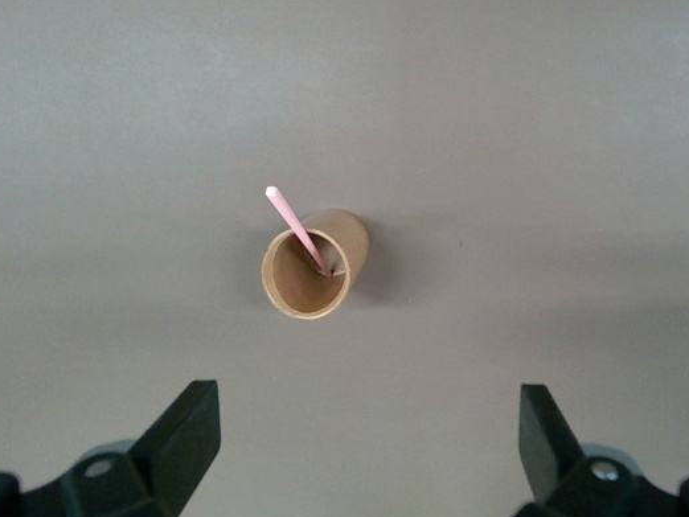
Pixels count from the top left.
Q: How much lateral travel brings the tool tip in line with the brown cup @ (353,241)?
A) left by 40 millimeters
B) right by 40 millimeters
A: A)
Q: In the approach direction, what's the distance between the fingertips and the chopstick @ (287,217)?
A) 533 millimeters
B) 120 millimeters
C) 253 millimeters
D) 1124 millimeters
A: C)
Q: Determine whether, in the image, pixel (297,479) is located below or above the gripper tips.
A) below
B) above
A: A)
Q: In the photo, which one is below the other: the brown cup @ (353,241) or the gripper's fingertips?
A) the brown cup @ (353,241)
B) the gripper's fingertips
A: B)
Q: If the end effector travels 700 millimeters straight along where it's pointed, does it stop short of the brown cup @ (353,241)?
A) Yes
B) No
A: B)
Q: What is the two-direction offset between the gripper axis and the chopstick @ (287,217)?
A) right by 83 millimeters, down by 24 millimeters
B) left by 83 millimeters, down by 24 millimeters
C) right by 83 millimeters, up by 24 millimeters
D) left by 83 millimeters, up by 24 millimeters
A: D)
